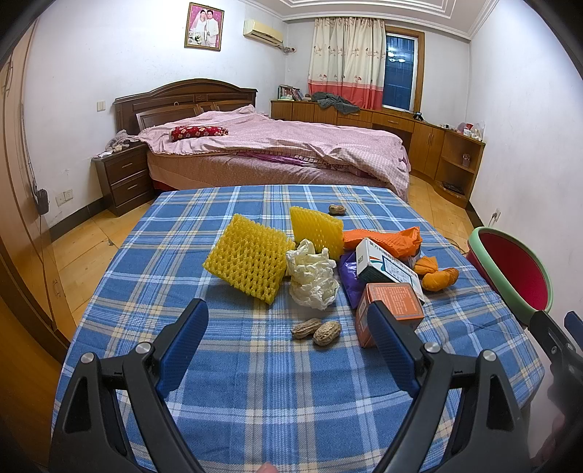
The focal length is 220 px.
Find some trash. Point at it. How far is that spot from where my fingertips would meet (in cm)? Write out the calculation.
Where the fingertips would meet: pixel (288, 299), depth ≈ 13.1 cm
Trash: pixel (317, 269), depth ≈ 21.9 cm
Forward = object depth − fingertip depth = 21.9 − 13.1 = 8.8 cm
Right of the fingertips ≈ 2.8 cm
Down from the fingertips ≈ -0.7 cm
Total distance = √(forward² + right² + down²) = √(8.8² + 2.8² + (-0.7)²) = 9.3 cm
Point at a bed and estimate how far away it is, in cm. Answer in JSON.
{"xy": [276, 153], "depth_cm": 106.8}
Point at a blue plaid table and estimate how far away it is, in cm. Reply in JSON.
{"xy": [254, 381], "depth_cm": 15.3}
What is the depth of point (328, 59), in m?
2.671
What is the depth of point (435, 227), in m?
1.538
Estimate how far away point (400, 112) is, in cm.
270.2
